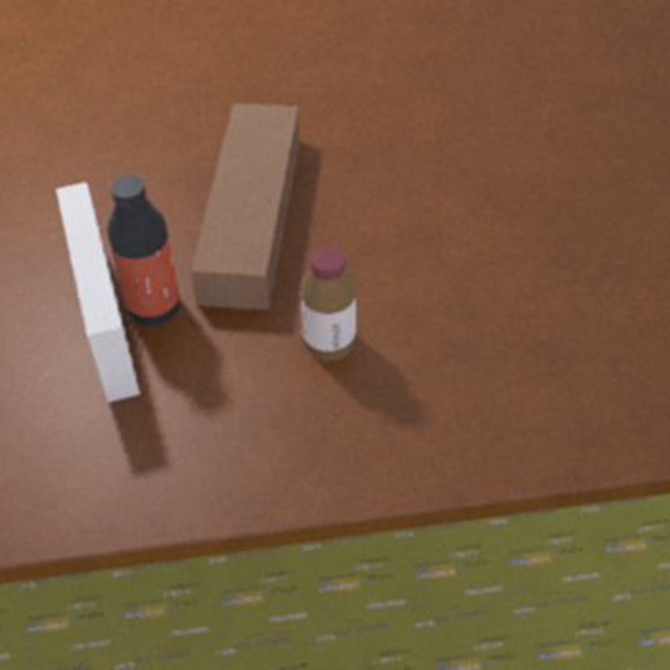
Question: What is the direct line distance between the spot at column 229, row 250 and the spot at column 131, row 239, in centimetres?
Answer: 11.6 cm

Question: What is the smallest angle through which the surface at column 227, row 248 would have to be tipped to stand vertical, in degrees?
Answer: 90 deg

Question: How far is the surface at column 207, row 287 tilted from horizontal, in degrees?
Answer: 90 deg

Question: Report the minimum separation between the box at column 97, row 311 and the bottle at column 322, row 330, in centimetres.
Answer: 16.3 cm

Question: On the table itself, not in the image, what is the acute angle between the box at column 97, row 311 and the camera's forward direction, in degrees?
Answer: 18 deg

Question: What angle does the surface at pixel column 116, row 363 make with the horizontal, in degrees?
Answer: 90 deg

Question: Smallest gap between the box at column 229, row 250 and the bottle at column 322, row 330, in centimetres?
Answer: 4.6 cm

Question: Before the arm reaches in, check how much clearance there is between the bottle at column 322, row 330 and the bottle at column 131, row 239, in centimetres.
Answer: 13.0 cm

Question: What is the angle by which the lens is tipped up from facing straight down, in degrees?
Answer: 39 deg

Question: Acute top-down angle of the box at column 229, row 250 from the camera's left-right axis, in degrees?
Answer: 85 deg

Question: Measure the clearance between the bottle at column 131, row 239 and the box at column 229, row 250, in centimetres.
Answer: 1.6 cm

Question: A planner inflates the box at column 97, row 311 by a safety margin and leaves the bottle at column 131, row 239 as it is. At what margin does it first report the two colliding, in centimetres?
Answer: 0.7 cm

